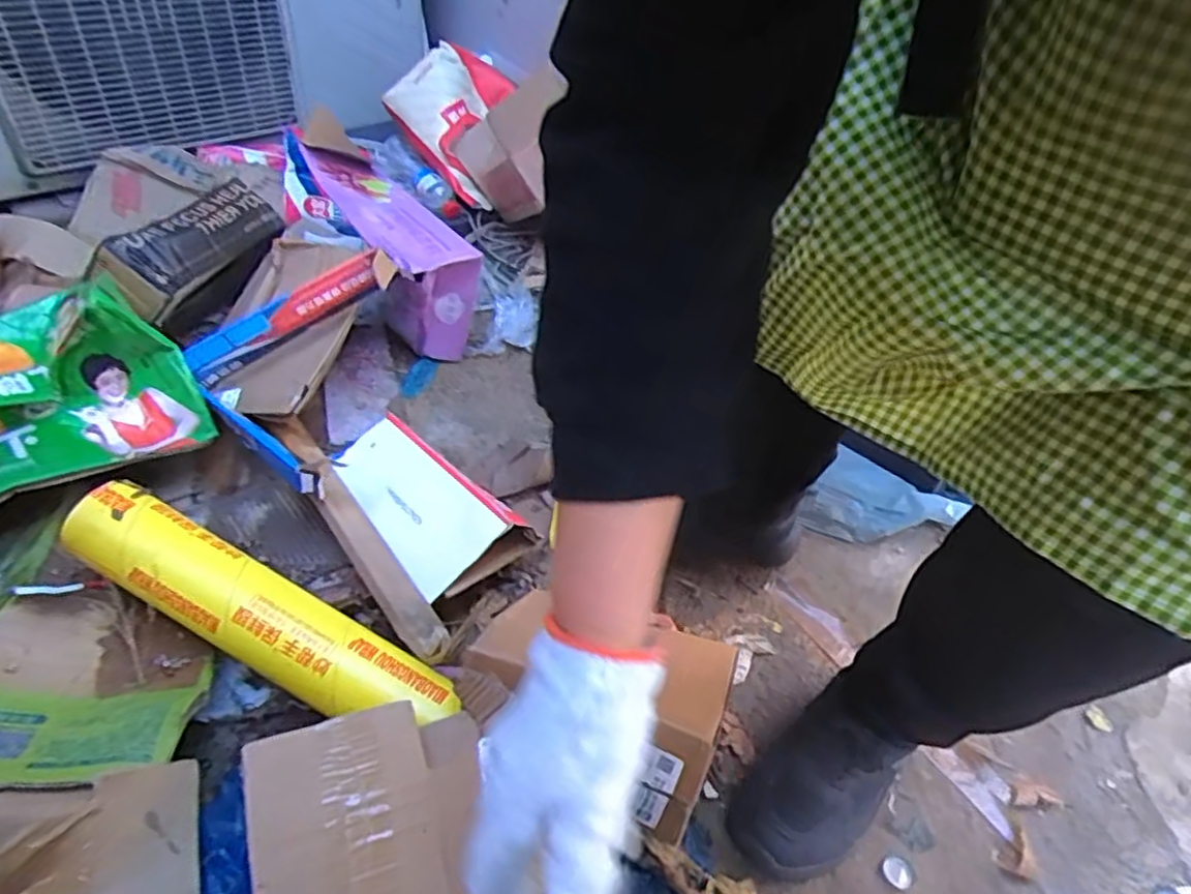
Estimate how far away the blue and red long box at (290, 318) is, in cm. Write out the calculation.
Edges: (191, 370), (389, 257)
Actual size ~ 29.8 cm
Size in the image = sqrt((389 - 191)**2 + (370 - 257)**2) = 228 px
Focal length ~ 710 px
Distance = focal length * actual size / size in the image = 710 * 29.8 / 228 = 92.8 cm
